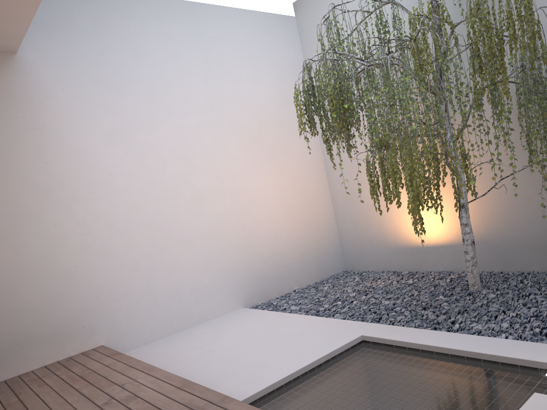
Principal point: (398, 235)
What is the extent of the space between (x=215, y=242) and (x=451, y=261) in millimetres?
2461

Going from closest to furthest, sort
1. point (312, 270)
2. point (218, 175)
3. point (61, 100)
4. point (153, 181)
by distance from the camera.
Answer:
1. point (61, 100)
2. point (153, 181)
3. point (218, 175)
4. point (312, 270)

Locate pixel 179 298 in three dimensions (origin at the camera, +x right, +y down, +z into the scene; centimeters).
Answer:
(-213, 61, 436)

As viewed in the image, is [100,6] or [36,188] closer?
[36,188]

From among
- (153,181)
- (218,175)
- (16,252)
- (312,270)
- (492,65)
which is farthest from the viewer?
(312,270)

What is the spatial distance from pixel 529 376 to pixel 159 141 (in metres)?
3.93

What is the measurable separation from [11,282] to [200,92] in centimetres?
234

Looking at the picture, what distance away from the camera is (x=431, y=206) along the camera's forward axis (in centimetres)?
295

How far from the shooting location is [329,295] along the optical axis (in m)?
4.74

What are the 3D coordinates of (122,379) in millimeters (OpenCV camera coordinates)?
(-1772, 933, 2898)

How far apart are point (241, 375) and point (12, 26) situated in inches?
114

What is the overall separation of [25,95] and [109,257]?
1.43m

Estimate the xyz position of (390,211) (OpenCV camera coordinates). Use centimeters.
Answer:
(-12, -27, 515)

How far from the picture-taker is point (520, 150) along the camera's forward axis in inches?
155

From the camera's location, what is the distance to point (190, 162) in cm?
449

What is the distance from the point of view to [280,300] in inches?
195

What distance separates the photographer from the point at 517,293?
141 inches

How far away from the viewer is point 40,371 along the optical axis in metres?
3.44

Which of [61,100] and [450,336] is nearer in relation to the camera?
[450,336]

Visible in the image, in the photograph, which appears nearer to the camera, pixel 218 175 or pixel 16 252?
pixel 16 252

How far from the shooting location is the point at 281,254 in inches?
205

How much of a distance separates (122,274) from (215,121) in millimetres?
1757

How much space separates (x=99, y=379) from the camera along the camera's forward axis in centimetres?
300
